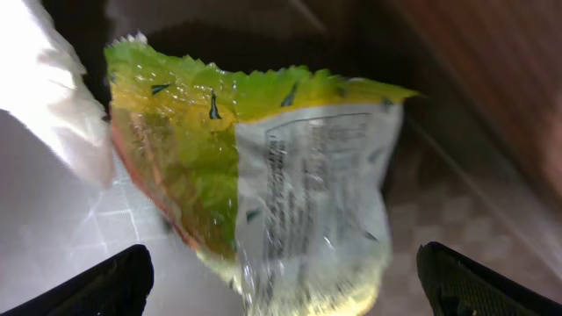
Operator: fingers to the wrapper at [255, 150] how far
Use a full sentence.
Robot: Distance from the claw tips to the wrapper at [255, 150] is estimated at 4.5cm.
